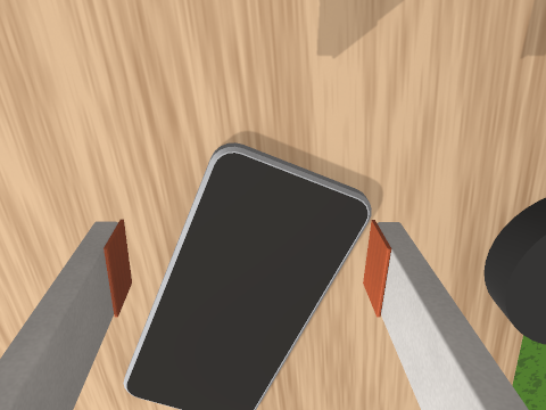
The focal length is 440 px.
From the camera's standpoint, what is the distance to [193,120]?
173 millimetres

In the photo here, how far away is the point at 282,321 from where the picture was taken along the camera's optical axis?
209 mm

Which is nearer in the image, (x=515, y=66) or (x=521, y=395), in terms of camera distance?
(x=515, y=66)

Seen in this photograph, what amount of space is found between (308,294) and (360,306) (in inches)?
1.24

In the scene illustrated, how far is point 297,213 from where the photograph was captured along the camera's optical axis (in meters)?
0.184

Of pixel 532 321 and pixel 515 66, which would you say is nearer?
pixel 515 66

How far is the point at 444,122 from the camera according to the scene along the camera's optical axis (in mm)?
179

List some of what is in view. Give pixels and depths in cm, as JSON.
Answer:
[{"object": "phone", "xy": [243, 280], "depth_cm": 19.8}]

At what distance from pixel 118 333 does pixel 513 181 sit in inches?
7.73

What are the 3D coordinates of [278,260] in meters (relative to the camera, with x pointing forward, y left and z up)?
(0.194, -0.002, -0.024)

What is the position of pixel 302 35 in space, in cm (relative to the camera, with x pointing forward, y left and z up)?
(16.1, -1.0, 6.2)

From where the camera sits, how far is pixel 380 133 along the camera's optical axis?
0.180 meters

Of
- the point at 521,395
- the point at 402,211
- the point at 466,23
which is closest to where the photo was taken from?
the point at 466,23

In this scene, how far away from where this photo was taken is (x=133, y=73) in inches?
6.44

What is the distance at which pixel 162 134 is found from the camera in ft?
0.573

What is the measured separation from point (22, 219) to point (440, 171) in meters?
0.182

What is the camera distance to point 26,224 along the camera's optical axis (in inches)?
7.43

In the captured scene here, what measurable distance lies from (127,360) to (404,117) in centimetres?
17.9
